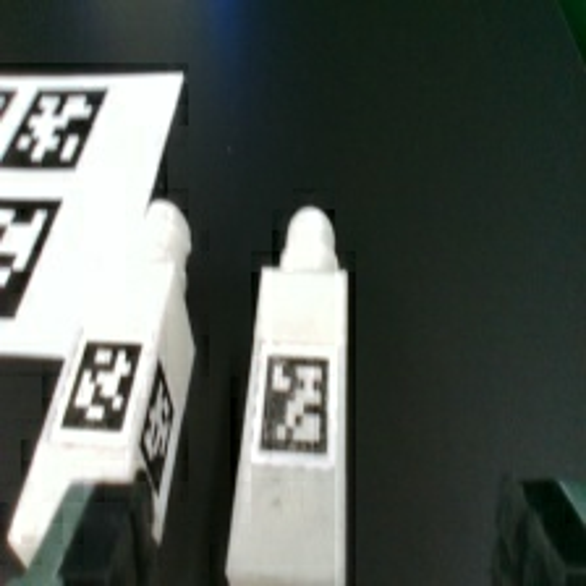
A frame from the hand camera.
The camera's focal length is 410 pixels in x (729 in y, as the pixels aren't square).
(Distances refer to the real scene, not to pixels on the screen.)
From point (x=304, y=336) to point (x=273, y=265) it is 5.9 cm.
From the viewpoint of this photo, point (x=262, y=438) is 11.8 cm away.
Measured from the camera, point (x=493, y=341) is 16.4 cm away.
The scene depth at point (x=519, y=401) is 15.3 cm.
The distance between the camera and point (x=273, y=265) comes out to 18.8 cm.
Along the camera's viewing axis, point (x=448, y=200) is 19.9 cm out.
